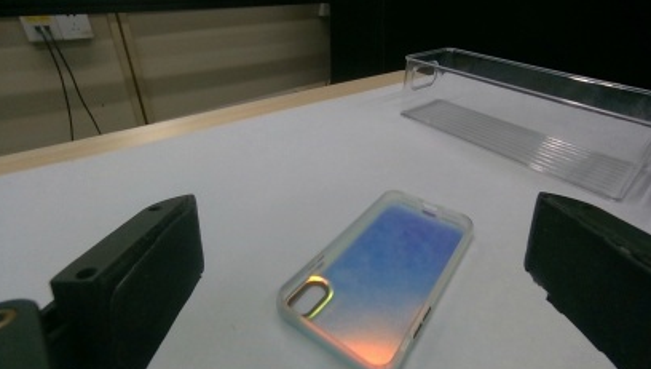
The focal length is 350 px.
- proximity winner pixel x=445, y=82 vs the phone case at x=382, y=281: the phone case at x=382, y=281
- pixel x=536, y=134 distance to camera: 32.6 centimeters
- pixel x=442, y=77 camera distance: 38.1 centimeters
- pixel x=302, y=326 z-depth: 18.9 centimeters
- pixel x=136, y=355 camera distance: 6.5 centimeters
- spatial distance pixel x=136, y=355 to the phone case at x=382, y=281: 17.0 centimeters
